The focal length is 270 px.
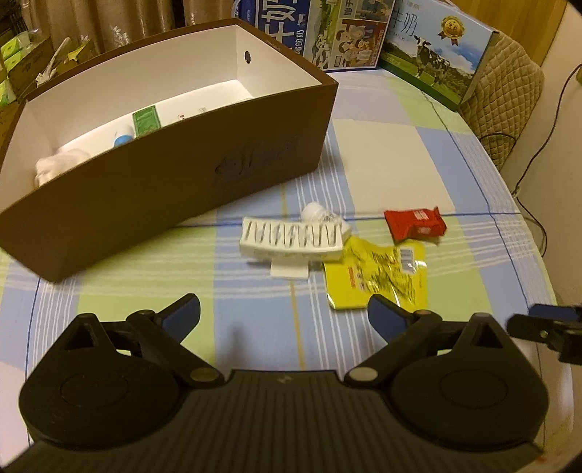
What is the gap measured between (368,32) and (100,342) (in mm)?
561

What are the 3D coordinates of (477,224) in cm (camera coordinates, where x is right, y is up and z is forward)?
(25.3, 0.8, 29.3)

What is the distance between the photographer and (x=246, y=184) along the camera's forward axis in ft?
0.88

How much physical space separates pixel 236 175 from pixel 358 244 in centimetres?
13.3

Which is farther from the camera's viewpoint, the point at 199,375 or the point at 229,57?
the point at 229,57

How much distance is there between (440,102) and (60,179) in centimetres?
60.4

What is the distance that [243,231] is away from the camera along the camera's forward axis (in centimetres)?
21.6

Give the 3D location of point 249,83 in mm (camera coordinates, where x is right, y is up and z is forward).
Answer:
(-54, 227, 371)

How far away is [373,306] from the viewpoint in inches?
5.03

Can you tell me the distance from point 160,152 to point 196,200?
7.4cm

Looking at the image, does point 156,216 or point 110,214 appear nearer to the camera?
point 110,214

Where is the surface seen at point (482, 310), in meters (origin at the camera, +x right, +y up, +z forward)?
(0.218, -0.088, 0.233)

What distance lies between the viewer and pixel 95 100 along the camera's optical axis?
29.3 cm

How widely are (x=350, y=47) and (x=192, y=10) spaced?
1090 mm

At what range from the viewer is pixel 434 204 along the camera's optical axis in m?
0.30

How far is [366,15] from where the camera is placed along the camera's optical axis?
35.3 cm

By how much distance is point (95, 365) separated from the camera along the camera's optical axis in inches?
2.09

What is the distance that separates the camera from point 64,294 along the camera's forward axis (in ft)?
0.69

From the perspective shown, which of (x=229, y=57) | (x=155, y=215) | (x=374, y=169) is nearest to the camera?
(x=155, y=215)

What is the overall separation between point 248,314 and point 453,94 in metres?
0.53

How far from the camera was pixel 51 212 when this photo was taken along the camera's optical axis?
0.15m

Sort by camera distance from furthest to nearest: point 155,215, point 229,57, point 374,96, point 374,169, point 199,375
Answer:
point 374,96
point 229,57
point 374,169
point 155,215
point 199,375

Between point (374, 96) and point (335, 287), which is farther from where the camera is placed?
point (374, 96)
